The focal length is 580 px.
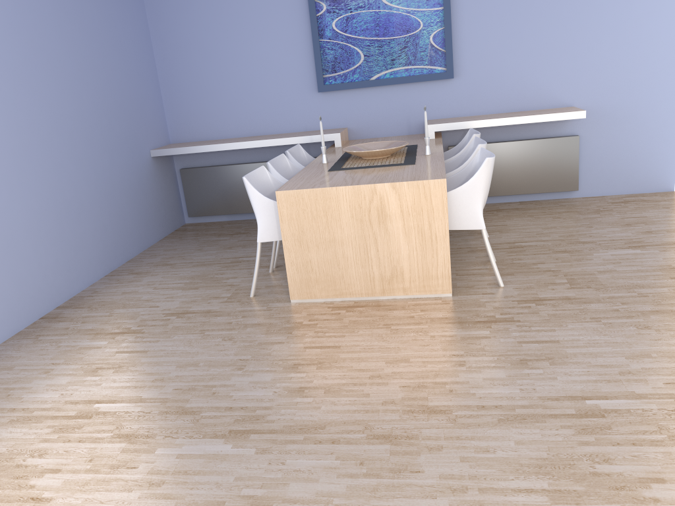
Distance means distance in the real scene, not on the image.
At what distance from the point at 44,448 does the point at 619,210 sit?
4.53m

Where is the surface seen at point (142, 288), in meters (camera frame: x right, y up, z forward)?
(-1.43, -0.26, 4.28)

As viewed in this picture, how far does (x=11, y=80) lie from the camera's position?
376cm

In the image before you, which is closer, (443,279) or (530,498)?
(530,498)

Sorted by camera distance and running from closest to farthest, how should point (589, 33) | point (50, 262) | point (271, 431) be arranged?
1. point (271, 431)
2. point (50, 262)
3. point (589, 33)

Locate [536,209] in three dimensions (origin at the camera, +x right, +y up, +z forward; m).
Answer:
(1.78, 0.39, 5.22)

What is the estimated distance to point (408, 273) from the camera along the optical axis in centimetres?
351

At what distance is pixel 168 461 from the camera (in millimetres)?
2244

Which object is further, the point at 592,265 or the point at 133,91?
the point at 133,91

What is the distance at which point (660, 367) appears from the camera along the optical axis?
2510 mm

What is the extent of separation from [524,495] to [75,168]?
384 centimetres

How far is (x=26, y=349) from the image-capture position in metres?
3.43

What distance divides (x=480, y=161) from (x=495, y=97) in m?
1.81

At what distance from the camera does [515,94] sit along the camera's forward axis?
5.30 meters

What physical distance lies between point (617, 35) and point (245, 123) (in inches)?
136

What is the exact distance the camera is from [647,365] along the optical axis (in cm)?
254

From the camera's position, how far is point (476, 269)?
154 inches

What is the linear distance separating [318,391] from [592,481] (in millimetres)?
1171

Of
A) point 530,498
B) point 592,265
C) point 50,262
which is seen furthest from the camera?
point 50,262

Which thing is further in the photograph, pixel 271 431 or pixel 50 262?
pixel 50 262

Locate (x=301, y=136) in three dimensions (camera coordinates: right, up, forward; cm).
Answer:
(-33, 106, 529)

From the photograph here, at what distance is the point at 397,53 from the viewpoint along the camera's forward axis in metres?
5.28

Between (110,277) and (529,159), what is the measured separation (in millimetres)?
3789
